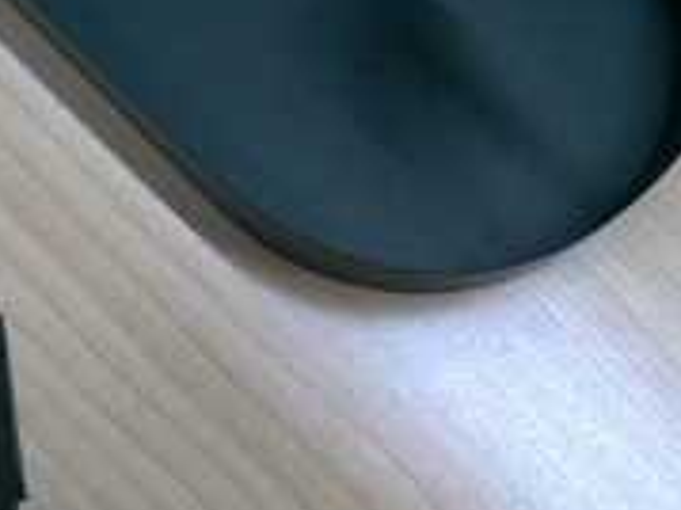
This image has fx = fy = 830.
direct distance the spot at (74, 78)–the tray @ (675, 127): 16.4 centimeters
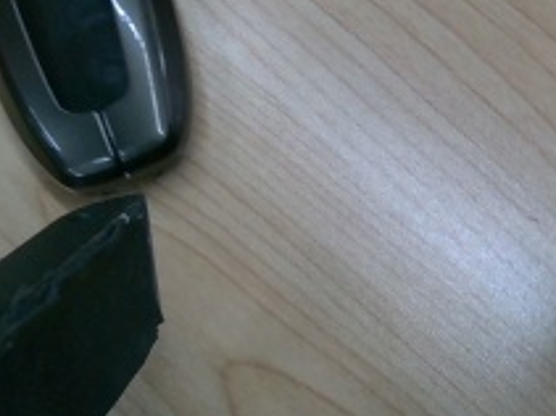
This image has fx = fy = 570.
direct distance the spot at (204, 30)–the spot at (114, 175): 4.5 centimeters
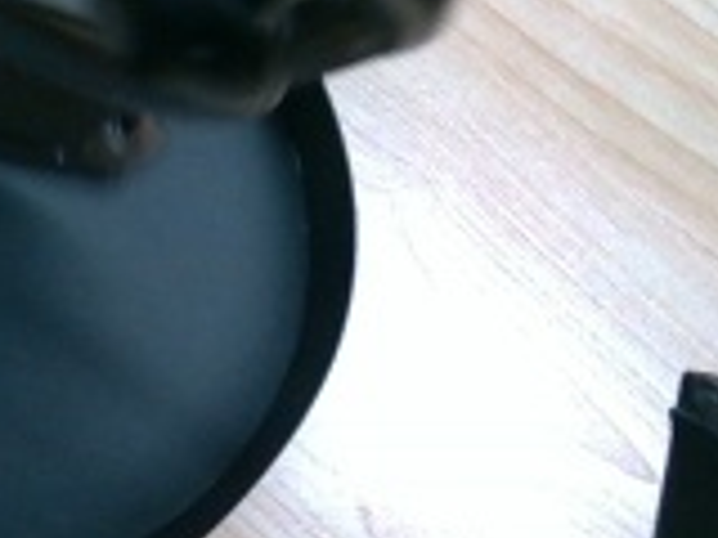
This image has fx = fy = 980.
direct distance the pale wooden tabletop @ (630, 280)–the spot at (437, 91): 6.7 centimeters
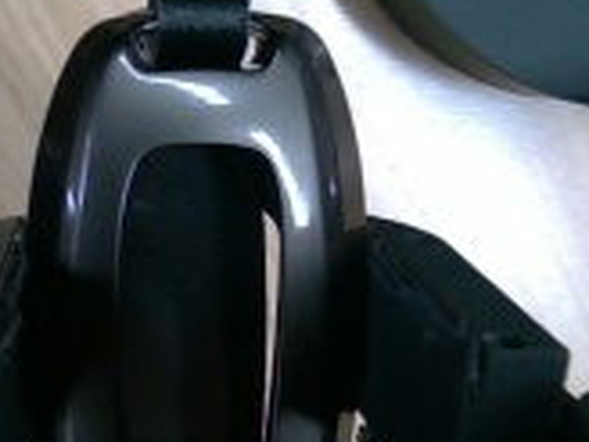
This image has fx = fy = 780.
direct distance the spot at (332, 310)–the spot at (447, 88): 15.4 centimeters
